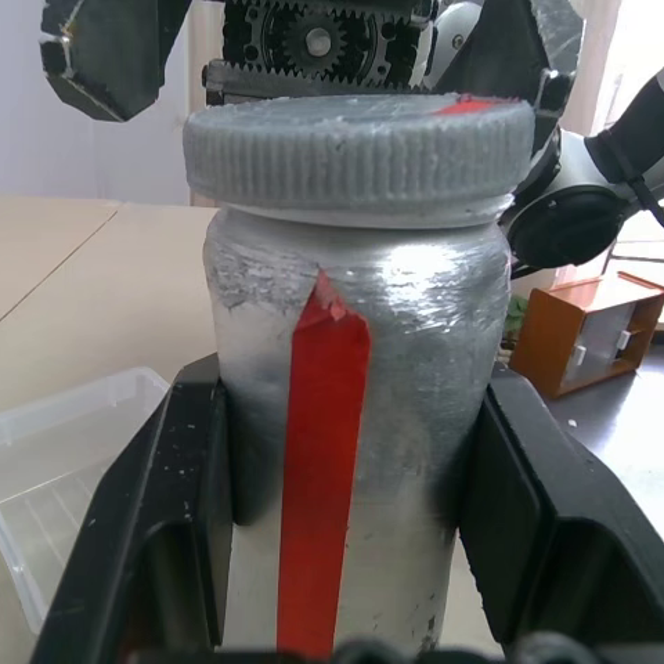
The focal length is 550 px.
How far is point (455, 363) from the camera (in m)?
0.067
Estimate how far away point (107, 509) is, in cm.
6.2
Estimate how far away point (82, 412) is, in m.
0.286
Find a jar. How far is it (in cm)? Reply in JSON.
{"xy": [374, 197], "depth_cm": 5.8}
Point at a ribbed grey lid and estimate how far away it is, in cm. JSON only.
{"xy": [401, 152], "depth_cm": 5.6}
